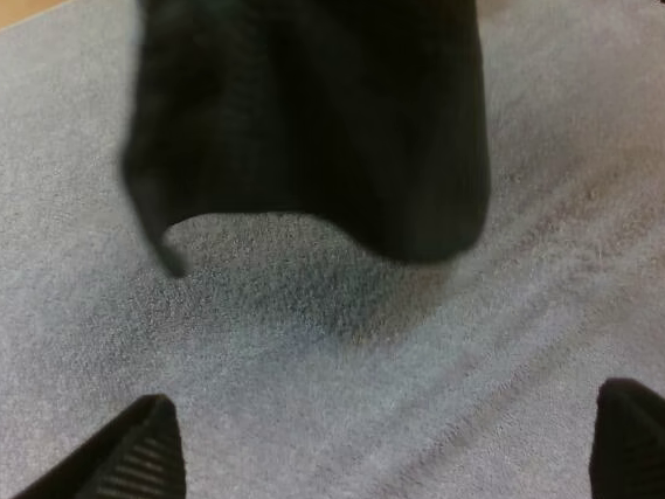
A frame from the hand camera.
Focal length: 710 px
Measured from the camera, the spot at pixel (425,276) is 453 mm away.
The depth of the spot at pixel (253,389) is 404 mm.
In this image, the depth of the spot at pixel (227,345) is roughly 422 mm.
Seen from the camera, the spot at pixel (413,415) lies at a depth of 394 mm.
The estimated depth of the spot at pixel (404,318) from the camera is 433 mm.
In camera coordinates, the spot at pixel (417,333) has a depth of 427 mm.
